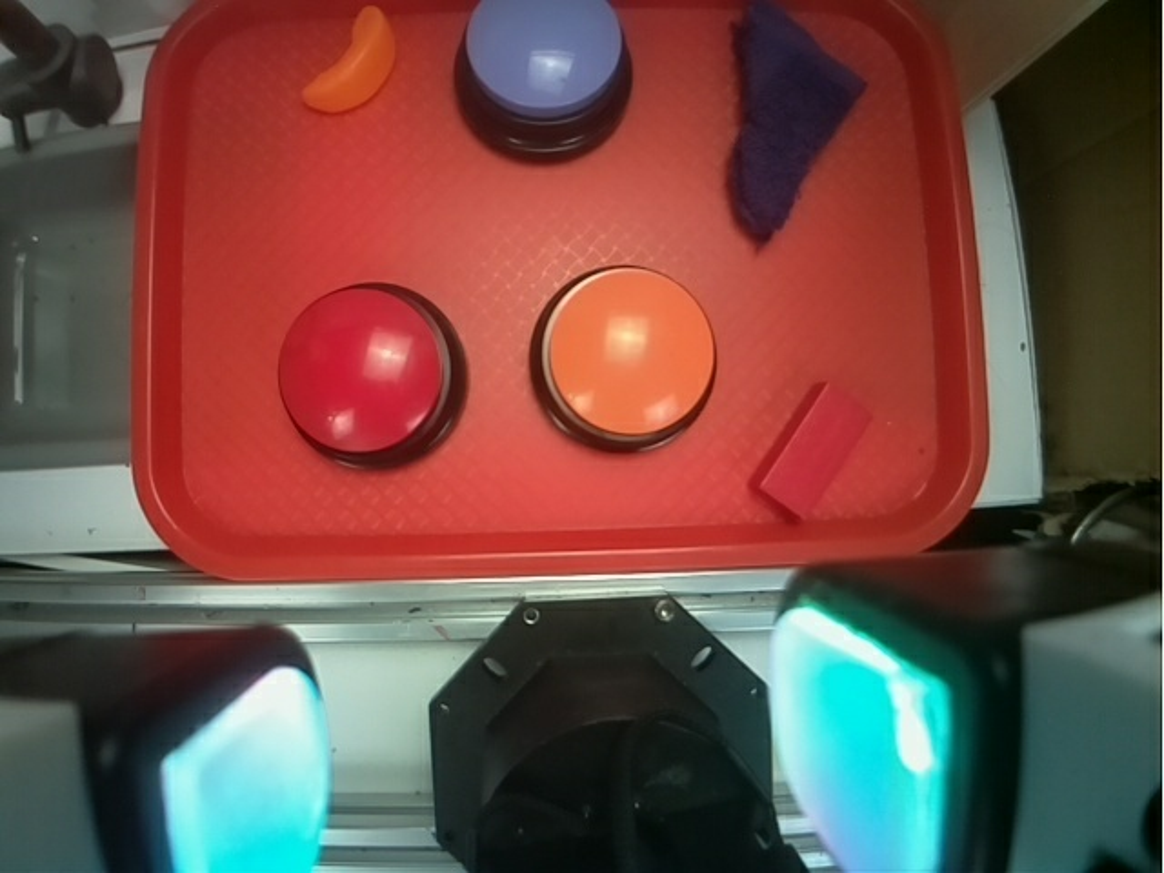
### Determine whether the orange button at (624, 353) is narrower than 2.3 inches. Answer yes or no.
no

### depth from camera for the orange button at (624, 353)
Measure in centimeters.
26.2 centimeters

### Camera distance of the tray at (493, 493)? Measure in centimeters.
29.2 centimeters

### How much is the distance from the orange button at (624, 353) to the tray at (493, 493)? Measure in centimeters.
9.2 centimeters

